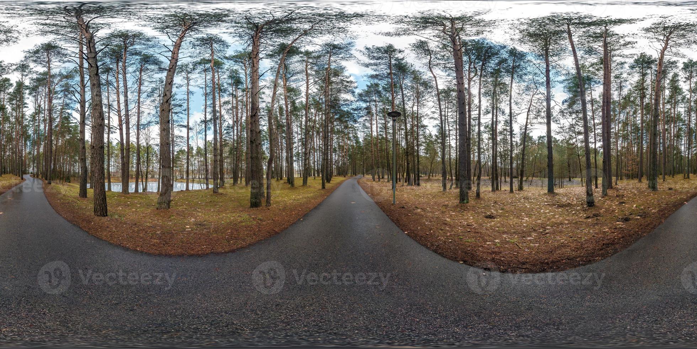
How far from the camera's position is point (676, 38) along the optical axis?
11852 millimetres

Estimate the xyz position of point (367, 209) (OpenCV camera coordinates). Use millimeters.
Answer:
(765, 1409, 10969)

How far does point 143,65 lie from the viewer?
1741 centimetres

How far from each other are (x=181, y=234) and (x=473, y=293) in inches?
262

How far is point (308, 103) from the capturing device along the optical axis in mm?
22438

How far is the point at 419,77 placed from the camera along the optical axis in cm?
2173

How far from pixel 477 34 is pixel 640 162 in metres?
20.4

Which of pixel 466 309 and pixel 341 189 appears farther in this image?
pixel 341 189

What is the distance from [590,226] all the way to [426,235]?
470cm

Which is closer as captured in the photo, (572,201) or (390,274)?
(390,274)

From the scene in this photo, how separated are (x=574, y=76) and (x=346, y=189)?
54.5 ft

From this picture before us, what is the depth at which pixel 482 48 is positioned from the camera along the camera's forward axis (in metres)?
15.3

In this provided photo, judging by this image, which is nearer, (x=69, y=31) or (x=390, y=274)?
(x=390, y=274)

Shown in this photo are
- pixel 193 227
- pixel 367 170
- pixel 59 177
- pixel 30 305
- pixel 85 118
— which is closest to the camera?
pixel 30 305

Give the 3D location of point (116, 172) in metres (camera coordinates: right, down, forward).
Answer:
(-60.77, -0.51, 71.44)

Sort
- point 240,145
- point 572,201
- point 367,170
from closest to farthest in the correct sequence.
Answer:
point 572,201
point 240,145
point 367,170

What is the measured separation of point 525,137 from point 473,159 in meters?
21.9

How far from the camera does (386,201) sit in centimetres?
1319

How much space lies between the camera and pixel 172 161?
25.3m

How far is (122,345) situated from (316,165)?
3994 centimetres

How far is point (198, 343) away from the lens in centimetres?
296

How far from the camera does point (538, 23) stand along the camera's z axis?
1117cm

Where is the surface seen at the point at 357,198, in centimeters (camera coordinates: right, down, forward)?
(49, 131, 1484)
